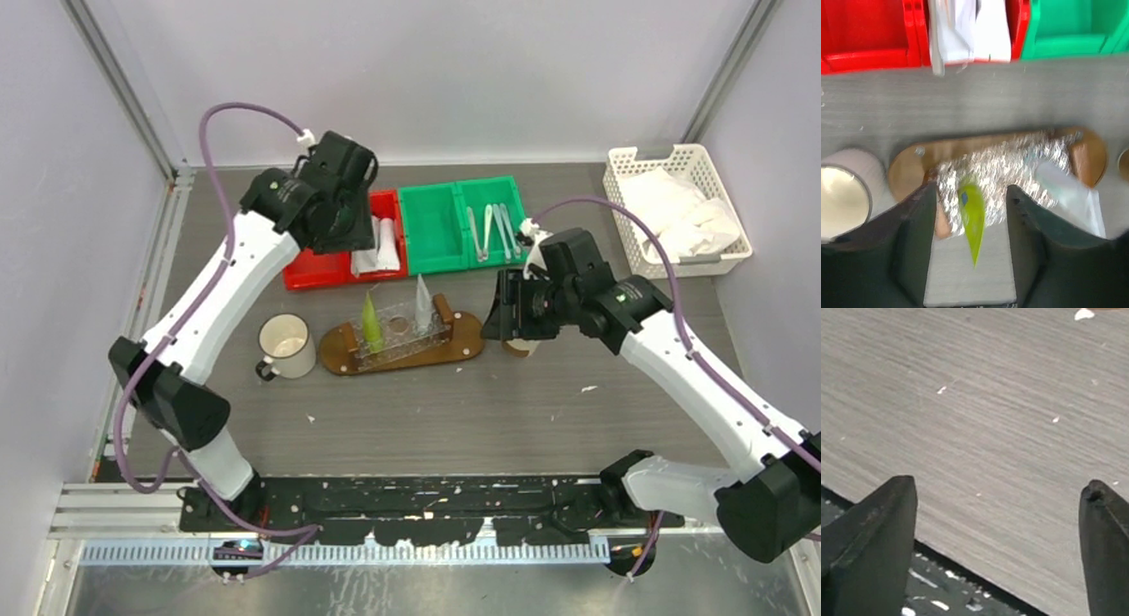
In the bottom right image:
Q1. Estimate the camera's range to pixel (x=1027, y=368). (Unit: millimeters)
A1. 325

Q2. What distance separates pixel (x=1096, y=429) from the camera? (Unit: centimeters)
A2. 31.6

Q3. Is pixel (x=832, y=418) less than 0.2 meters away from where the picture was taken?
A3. nope

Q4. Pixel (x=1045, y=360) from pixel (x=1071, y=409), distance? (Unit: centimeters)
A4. 3.2

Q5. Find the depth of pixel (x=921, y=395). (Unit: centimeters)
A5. 37.0

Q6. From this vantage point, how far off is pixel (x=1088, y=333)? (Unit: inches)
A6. 11.8

